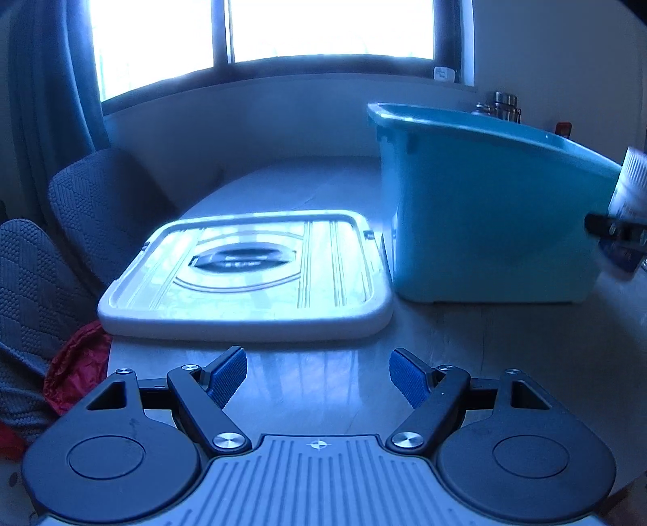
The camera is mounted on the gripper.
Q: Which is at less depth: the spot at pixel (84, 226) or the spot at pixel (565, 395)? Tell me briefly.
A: the spot at pixel (565, 395)
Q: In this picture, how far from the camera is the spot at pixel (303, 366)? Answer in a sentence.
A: The camera is 23.5 centimeters from the spot at pixel (303, 366).
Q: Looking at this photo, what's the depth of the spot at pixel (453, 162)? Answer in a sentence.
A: Its depth is about 18.9 centimeters.
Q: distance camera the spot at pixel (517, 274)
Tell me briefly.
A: Somewhere near 24.7 centimeters.
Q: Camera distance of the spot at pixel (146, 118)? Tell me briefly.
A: Roughly 73.5 centimeters.
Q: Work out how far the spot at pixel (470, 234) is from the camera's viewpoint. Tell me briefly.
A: Around 22.7 centimeters.
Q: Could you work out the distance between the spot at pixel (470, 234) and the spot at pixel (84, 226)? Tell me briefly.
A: 77.9 centimeters or so.
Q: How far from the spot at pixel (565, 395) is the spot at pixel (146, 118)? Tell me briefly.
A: Close to 110.9 centimeters.
